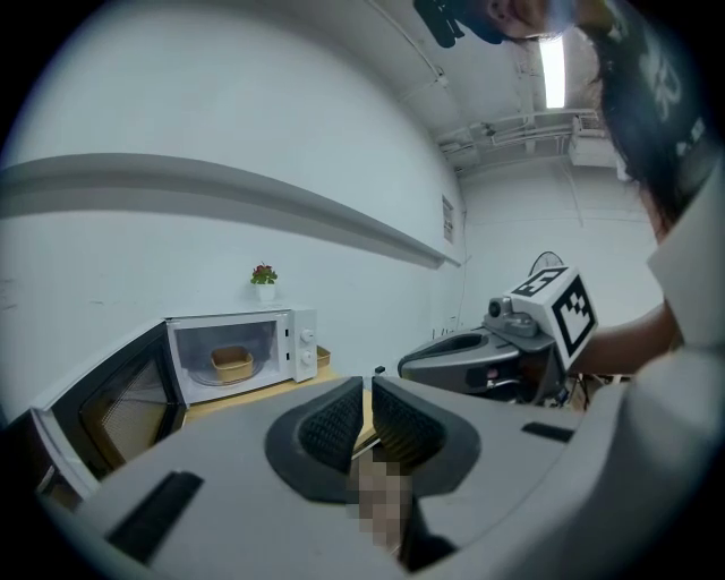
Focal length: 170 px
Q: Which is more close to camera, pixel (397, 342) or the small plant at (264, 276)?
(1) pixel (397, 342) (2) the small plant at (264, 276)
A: 2
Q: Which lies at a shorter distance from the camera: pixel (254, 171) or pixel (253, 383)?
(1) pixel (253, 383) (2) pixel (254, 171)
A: 1
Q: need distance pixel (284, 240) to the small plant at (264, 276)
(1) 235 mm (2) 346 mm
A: 1
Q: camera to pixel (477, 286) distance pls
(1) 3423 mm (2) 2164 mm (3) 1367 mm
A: 2
